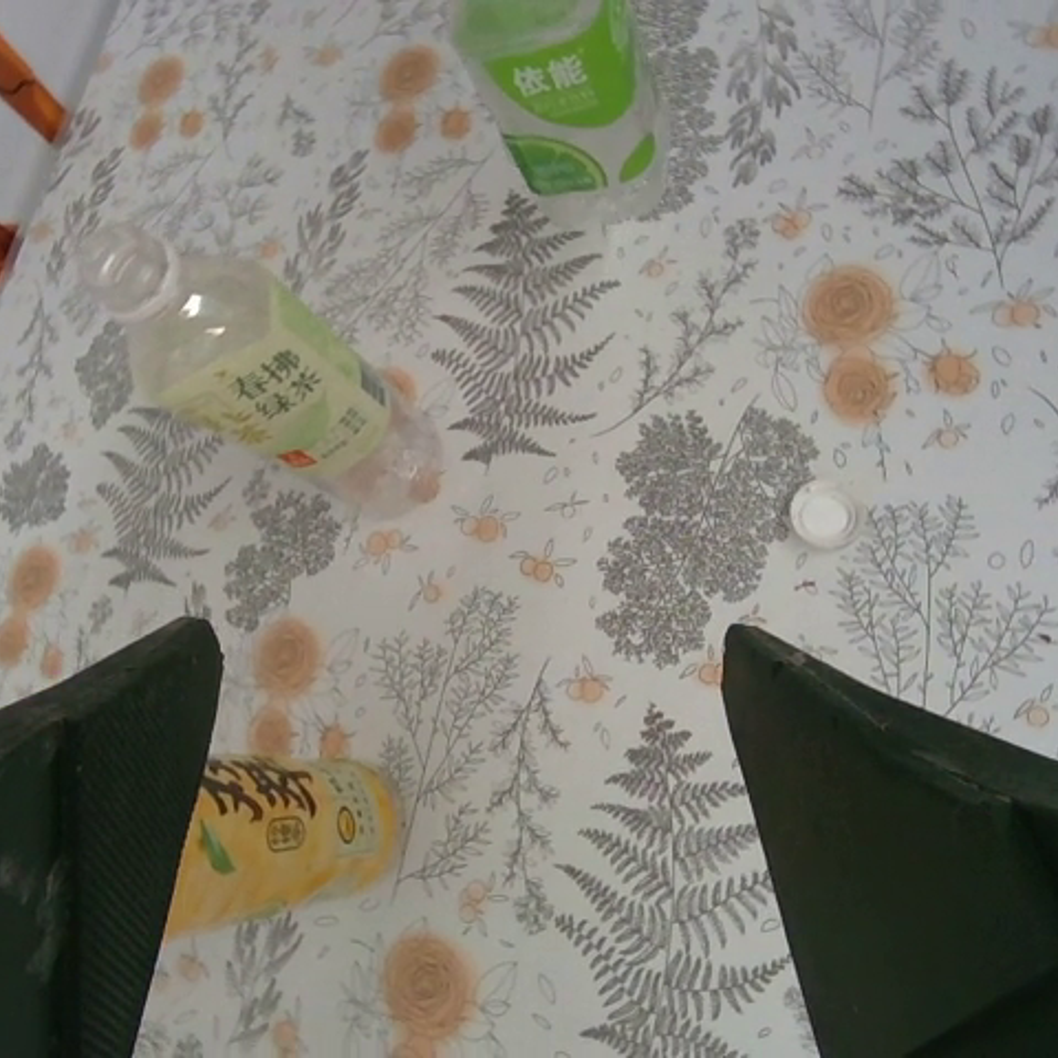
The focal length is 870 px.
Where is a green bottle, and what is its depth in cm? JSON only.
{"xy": [567, 100], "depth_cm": 31.5}
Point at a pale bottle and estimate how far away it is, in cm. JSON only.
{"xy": [247, 375], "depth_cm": 31.0}
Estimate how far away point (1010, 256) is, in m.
0.377
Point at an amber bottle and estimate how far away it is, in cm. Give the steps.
Position in the image: (281, 821)
Edges: (250, 757), (289, 904)
Size in pixels = sqrt((289 - 250)^2 + (904 - 757)^2) = 152 px
Real size: about 5.7 cm
Distance from the camera = focal length * real size / size in pixels = 870 * 5.7 / 152 = 32.6 cm
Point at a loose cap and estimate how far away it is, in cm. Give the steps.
Position in the image: (823, 514)
Edges: (823, 481), (823, 549)
Size in pixels = 549 - 481 = 68 px
Real size: about 3.0 cm
Distance from the camera = focal length * real size / size in pixels = 870 * 3.0 / 68 = 38.4 cm
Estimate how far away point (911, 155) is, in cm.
40.4
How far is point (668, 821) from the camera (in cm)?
37.2
